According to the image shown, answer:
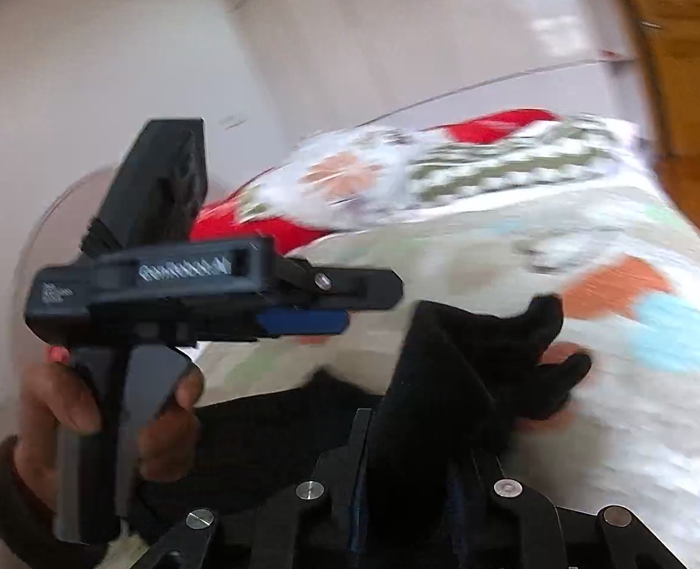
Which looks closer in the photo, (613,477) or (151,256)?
(151,256)

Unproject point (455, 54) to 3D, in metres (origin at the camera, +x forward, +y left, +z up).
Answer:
(1.711, -0.527, 1.311)

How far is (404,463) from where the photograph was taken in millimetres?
91

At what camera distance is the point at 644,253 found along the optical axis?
0.283m

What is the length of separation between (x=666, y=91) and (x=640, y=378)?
2561mm

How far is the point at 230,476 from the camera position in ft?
0.956

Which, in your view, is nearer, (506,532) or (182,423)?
(506,532)

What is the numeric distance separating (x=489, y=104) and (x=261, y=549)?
7.112ft

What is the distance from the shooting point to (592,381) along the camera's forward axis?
210mm

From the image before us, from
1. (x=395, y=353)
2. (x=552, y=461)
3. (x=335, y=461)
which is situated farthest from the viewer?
(x=395, y=353)

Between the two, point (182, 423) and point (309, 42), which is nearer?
point (182, 423)

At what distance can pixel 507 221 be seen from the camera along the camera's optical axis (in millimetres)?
515

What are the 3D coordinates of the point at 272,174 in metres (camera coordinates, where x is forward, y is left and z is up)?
(0.886, 0.199, 0.278)

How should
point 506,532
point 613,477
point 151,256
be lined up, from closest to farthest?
point 506,532 → point 151,256 → point 613,477

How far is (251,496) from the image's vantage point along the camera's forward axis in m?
0.263

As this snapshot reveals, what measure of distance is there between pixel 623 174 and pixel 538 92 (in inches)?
57.71

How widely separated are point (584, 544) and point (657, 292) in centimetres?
28.4

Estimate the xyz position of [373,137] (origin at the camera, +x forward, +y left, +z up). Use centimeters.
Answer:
(90.8, -5.2, 38.6)

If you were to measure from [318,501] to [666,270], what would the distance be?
0.350 m

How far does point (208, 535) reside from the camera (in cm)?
6.2

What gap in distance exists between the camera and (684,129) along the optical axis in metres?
1.493

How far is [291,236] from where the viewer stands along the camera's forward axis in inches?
34.93

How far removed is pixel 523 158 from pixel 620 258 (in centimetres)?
34.5
